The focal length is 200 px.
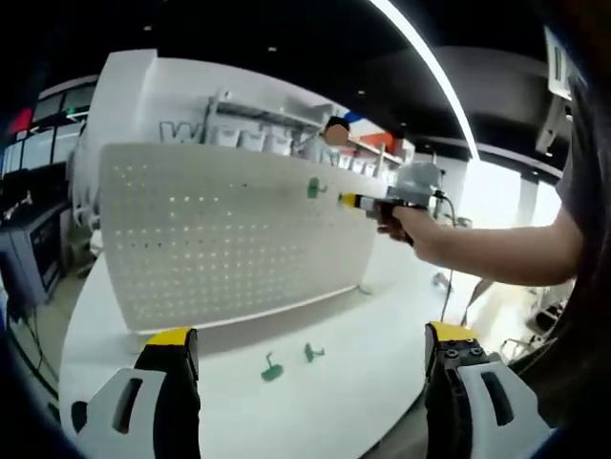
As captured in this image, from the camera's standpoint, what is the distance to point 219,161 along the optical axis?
0.971 ft

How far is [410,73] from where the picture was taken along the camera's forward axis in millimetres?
1864

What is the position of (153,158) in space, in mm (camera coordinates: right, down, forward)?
(-237, -115, 227)

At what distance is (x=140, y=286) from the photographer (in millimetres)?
266

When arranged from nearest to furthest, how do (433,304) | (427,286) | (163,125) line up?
(433,304)
(427,286)
(163,125)

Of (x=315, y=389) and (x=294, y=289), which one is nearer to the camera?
(x=315, y=389)

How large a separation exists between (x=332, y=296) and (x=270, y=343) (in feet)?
0.890

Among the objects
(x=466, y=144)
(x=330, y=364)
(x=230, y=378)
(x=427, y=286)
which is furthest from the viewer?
(x=466, y=144)

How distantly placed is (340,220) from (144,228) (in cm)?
43.7

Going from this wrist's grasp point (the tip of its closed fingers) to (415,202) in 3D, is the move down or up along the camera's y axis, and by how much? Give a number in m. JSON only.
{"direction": "up", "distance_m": 0.100}

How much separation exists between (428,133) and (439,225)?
15.730 ft

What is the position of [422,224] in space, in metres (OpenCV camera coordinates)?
(0.170, -0.014, 0.270)

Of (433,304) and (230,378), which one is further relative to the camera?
(433,304)

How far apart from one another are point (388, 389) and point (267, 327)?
29.9 centimetres

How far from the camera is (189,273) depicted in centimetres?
32.4

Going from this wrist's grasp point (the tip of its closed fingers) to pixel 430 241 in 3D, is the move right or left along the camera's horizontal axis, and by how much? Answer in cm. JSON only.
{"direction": "right", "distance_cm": 17.6}

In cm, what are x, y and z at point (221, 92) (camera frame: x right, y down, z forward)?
(-92.4, -150.2, 163.4)

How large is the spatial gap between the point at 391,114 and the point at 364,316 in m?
4.029

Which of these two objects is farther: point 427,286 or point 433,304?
point 427,286

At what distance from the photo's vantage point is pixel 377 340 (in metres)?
0.429

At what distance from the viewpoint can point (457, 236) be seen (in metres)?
0.226

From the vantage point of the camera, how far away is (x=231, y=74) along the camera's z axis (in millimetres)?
2012

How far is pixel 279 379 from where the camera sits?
29.6 cm

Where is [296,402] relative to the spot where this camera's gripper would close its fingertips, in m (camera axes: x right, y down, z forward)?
(-0.018, 0.230, 0.128)

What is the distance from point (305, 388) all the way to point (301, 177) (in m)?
0.407

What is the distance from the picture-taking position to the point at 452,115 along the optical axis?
2553 mm

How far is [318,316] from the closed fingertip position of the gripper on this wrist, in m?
0.407
